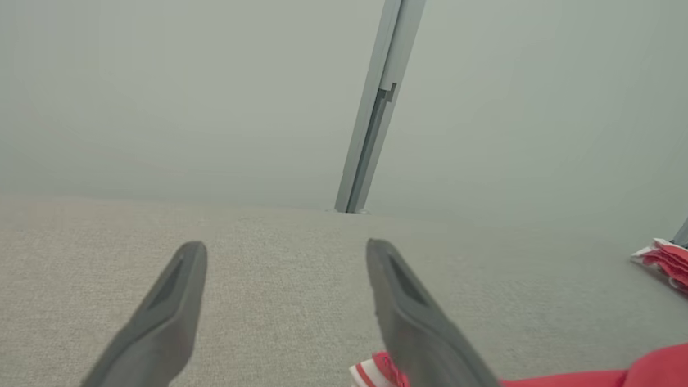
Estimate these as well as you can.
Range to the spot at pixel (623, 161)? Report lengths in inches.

39.7 inches

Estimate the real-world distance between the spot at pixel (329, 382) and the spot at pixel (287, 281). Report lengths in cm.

10.4 centimetres

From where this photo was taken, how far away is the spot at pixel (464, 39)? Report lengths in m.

0.776 metres

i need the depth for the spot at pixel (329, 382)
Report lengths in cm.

23.8 centimetres

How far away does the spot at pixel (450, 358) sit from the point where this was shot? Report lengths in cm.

7.0 centimetres

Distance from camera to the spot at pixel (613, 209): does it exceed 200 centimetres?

no

